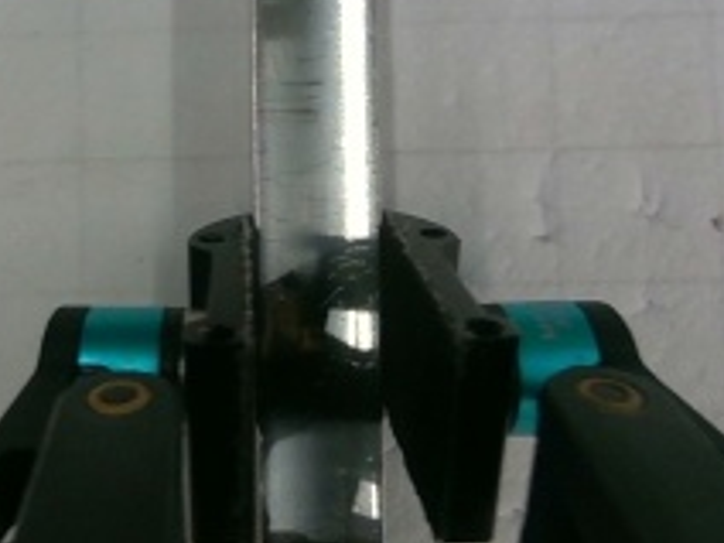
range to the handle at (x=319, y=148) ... 3.6 inches
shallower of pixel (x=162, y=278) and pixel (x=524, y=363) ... pixel (x=524, y=363)
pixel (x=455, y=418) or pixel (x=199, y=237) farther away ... pixel (x=199, y=237)
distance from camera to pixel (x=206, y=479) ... 2.8 inches
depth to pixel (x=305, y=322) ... 3.5 inches
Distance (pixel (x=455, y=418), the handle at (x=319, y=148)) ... 1.5 inches
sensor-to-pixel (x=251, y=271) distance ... 3.4 inches
